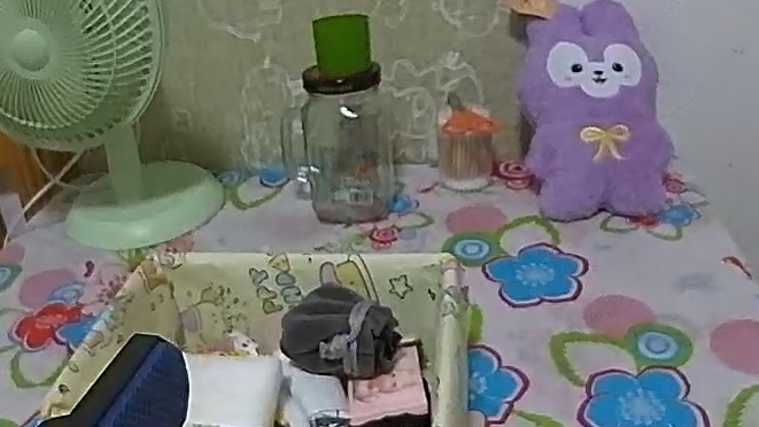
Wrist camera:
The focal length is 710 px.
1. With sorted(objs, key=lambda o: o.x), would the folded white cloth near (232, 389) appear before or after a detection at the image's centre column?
before
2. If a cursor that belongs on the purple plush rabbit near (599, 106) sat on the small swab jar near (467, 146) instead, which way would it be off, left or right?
left
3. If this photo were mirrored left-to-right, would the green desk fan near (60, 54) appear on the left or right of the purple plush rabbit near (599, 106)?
right
